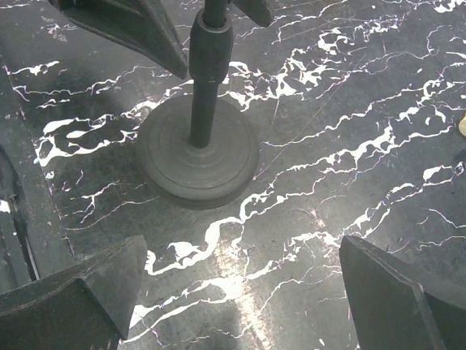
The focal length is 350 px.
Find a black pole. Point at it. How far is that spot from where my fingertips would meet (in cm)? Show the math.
Where the fingertips would meet: pixel (242, 243), depth ≈ 14.9 cm
Black pole: pixel (211, 34), depth ≈ 18.4 cm
Ahead = object depth - fingertip depth = 18.4 - 14.9 = 3.5 cm
Right of the fingertips ≈ -1.7 cm
Down from the fingertips ≈ -10.5 cm
Straight-line distance = sqrt(ahead^2 + right^2 + down^2) = sqrt(3.5^2 + (-1.7)^2 + (-10.5)^2) = 11.2 cm
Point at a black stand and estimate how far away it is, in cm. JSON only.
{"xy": [196, 142], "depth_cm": 29.3}
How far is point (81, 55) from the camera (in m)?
0.338
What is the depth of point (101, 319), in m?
0.104
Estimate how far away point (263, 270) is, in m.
0.296
